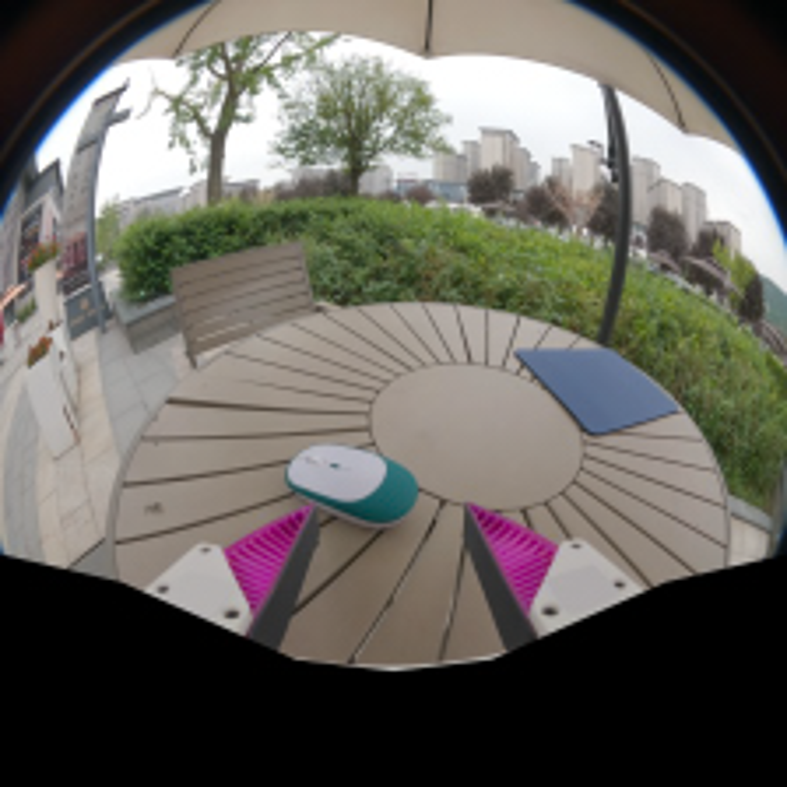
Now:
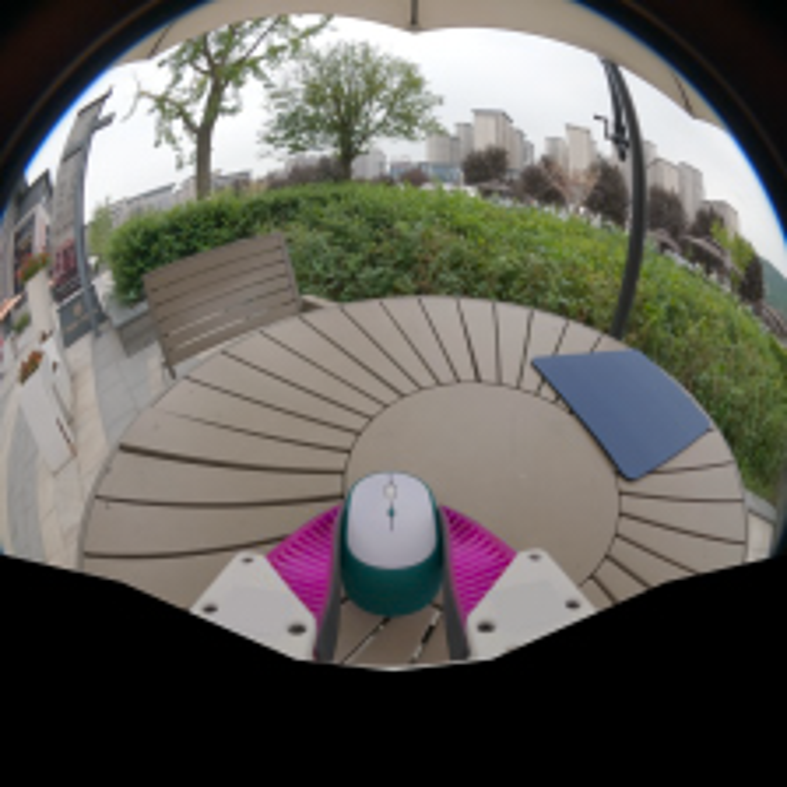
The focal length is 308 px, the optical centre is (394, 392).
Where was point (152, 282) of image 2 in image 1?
[179, 278]
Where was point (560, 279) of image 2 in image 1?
[554, 296]
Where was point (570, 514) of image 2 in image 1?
[541, 451]
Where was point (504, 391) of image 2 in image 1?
[489, 371]
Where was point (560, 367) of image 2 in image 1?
[539, 356]
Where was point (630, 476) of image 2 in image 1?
[593, 431]
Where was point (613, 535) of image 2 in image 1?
[577, 470]
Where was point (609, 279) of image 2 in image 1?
[602, 297]
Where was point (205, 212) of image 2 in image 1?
[217, 218]
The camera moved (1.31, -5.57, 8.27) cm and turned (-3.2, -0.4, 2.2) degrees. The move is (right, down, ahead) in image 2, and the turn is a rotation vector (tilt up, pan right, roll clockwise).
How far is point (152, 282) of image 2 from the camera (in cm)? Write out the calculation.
Same point in image 1: (179, 278)
Lens distortion: too large to triangulate
Depth: about 60.0 cm
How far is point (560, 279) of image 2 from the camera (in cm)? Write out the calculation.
Same point in image 1: (554, 296)
Lens distortion: too large to triangulate
Depth: about 126.7 cm
